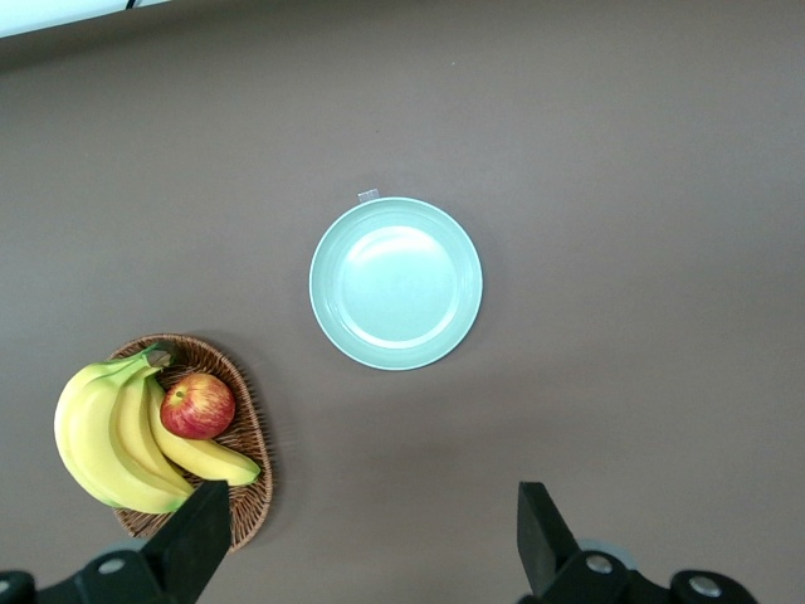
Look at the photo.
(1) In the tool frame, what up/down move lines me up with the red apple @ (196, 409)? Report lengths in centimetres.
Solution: Down by 8.1 cm
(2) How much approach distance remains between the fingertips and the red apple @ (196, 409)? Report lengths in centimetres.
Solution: 36.0 cm
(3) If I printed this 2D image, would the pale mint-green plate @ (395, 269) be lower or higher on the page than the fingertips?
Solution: Higher
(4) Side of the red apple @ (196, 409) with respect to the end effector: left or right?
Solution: Left
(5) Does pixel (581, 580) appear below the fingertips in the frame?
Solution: Yes
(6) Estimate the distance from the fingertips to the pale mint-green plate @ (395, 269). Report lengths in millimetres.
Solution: 423 mm
